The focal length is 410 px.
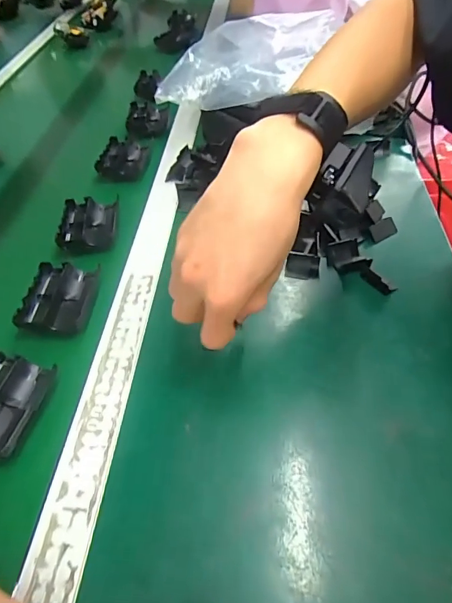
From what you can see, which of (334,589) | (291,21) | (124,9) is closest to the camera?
(334,589)

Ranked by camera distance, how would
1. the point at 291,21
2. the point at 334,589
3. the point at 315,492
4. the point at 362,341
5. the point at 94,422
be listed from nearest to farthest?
the point at 334,589
the point at 315,492
the point at 94,422
the point at 362,341
the point at 291,21

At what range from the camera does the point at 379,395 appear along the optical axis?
342 mm

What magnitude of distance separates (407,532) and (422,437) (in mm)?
65

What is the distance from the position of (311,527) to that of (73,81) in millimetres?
1156

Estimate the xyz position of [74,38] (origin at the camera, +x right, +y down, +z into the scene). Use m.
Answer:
(-0.358, -0.617, 0.910)

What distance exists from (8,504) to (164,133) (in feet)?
1.71

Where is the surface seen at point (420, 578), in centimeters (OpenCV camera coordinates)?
(11.4, 16.4, 26.6)

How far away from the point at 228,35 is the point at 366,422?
0.49 meters

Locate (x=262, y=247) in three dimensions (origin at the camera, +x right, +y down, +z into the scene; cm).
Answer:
(2.2, -3.5, 26.2)

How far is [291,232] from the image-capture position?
0.871 feet

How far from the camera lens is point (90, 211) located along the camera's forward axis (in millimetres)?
491

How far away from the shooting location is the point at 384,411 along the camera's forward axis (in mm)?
334

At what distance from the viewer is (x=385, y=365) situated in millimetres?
359

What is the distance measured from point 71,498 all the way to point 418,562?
0.759ft

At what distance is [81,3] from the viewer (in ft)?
3.68

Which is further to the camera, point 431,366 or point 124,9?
point 124,9

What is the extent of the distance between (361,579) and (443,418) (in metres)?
0.12

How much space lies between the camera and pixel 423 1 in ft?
0.95

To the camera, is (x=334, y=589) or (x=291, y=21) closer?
(x=334, y=589)

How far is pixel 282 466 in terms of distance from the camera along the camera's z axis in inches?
12.11

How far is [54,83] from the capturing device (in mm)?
1047

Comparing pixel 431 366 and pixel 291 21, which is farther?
pixel 291 21
